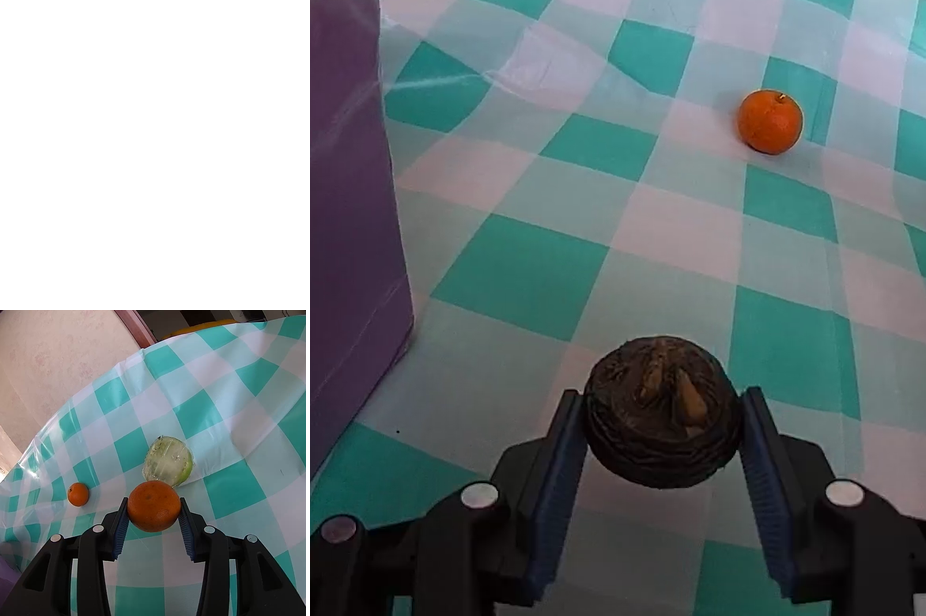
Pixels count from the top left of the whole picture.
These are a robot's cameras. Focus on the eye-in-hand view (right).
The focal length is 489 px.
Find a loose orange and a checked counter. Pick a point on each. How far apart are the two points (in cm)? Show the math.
Loose orange: pixel (770, 122), depth ≈ 29.7 cm
Checked counter: pixel (826, 255), depth ≈ 24.7 cm
Gap across the image ≈ 9.0 cm
Depth gap = 29.7 − 24.7 = 5.0 cm
Total distance = √(gap across the image² + depth gap²) = √(9.0² + 5.0²) = 10.3 cm
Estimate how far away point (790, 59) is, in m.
0.330
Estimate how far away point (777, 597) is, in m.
0.119
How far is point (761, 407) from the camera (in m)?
0.107
